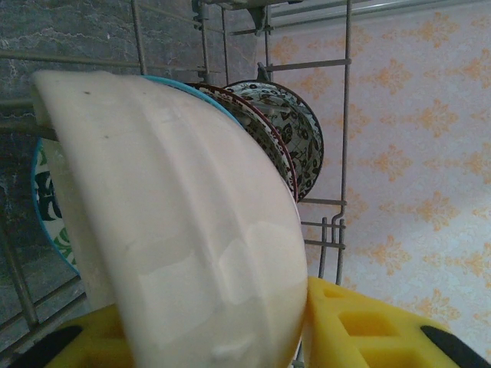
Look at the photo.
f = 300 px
Operator: Sideways direction to move the gripper away from the teal-rimmed bowl @ 46,199?
Robot: Right.
Operator: If the robot picked up the teal-rimmed bowl @ 46,199, which horizontal direction would it need to carry it to reach the plain white bowl @ 184,230?
Robot: Right.
Operator: Using the plain white bowl @ 184,230 as the baseline, is the teal-rimmed bowl @ 46,199 closer to the camera or farther from it?
Robot: Farther.
